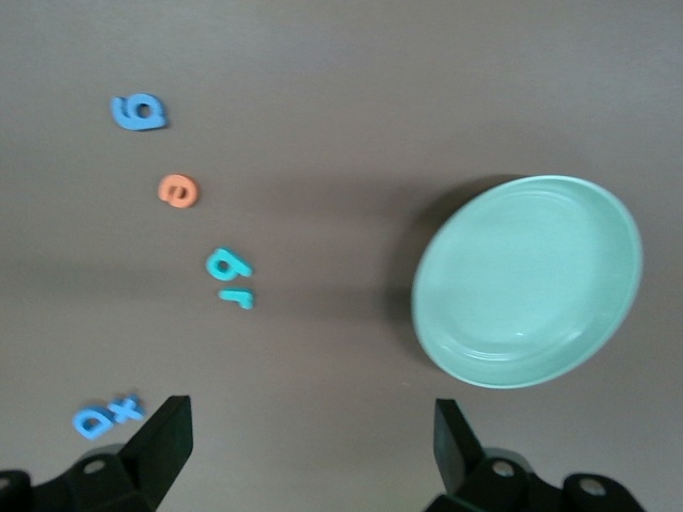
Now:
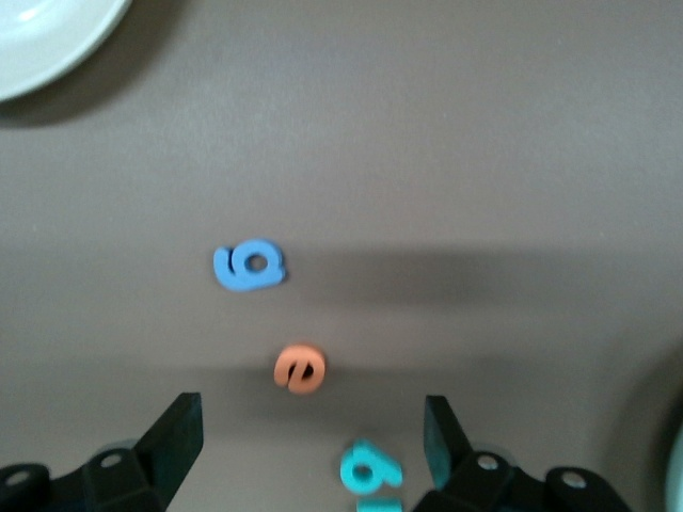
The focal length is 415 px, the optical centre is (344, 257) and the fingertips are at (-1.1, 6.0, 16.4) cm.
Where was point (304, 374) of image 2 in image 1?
[181, 195]
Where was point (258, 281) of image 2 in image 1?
[145, 124]
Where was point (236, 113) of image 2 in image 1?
out of view
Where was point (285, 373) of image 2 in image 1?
[165, 192]
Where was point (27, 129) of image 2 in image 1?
out of view
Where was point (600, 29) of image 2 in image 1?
out of view
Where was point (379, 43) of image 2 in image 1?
out of view
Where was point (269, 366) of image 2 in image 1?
[153, 186]
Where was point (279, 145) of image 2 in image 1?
[159, 22]
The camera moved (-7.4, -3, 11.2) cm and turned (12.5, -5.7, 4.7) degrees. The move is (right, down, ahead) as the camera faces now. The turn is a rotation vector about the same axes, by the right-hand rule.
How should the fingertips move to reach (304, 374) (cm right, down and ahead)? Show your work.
Same point in image 1: (181, 195)
Lens distortion: small
Corrected for the turn = (181, 195) rotated by (-12.5, 5.7, -4.7) degrees = (227, 298)
Parallax in x = 227 - 304 = -77 px
Pixels from centre = 227 - 344 = -117 px
Depth = (focal length * move right - pixels from centre * move ahead) / parallax = (415 * (-7.4) - (-117) * 11.2) / (-77) = (-3071 - (-1310.4)) / (-77) = -1760.6 / (-77) = 22.9 cm
Right of the camera = (x - centre x) * depth / focal length = (304 - 344) * 22.9 / 415 = -2.2 cm
Down from the camera = (y - centre y) * depth / focal length = (374 - 257) * 22.9 / 415 = 6.5 cm
Offset = (right, down, depth) - fingertips = (-2.2, 6.5, 22.9) - (-1.1, 6.0, 16.4) = (-1.1, 0.5, 6.5) cm
Is that point where the fingertips would close? no
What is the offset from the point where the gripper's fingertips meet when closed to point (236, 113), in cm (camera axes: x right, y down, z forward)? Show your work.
Same point in image 1: out of view, so can't triangulate
Depth by eye ≈ 20.5 cm
Right of the camera = (x - centre x) * depth / focal length = (236 - 344) * 20.5 / 415 = -5.3 cm
Down from the camera = (y - centre y) * depth / focal length = (113 - 257) * 20.5 / 415 = -7.1 cm
Offset = (right, down, depth) - fingertips = (-5.3, -7.1, 20.5) - (-1.1, 6.0, 16.4) = (-4.2, -13.1, 4.1) cm
Is that point where the fingertips would close? no
